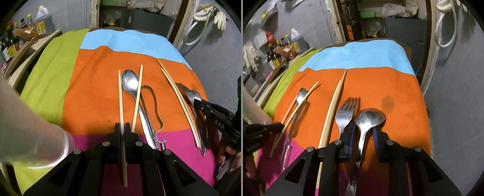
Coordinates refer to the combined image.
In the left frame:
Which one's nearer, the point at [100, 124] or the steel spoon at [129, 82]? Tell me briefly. The point at [100, 124].
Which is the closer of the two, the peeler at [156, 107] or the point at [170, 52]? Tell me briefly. The peeler at [156, 107] is closest.
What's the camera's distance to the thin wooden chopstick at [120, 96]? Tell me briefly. It's about 14.6cm away.
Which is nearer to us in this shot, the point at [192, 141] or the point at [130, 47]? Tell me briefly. Going with the point at [192, 141].
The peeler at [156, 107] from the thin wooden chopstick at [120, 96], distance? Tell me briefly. Around 6.1cm, point to point.
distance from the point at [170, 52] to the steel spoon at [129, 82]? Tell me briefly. ~21.8cm
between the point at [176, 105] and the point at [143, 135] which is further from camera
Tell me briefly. The point at [176, 105] is the more distant one.
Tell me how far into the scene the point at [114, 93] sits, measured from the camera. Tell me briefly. 14.9cm or so.
